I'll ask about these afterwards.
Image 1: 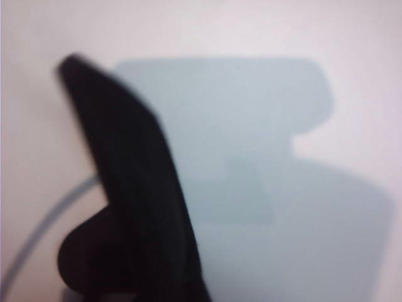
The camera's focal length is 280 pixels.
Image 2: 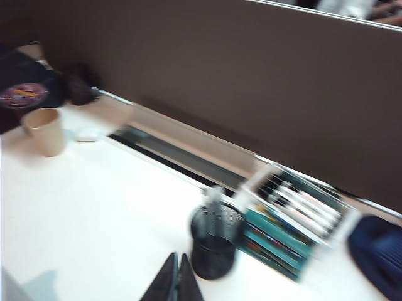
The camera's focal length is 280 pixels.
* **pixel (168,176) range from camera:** 0.647 metres
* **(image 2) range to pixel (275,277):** 0.483 metres
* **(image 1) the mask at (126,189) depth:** 0.086 metres
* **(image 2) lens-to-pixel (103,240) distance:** 0.521 metres
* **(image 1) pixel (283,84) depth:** 0.095 metres
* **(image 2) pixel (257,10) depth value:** 0.491 metres
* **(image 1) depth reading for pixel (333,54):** 0.095 metres
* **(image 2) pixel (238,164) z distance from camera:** 0.671 metres
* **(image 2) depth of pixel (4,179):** 0.621 metres
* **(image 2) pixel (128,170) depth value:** 0.658 metres
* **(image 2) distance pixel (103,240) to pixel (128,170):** 0.182 metres
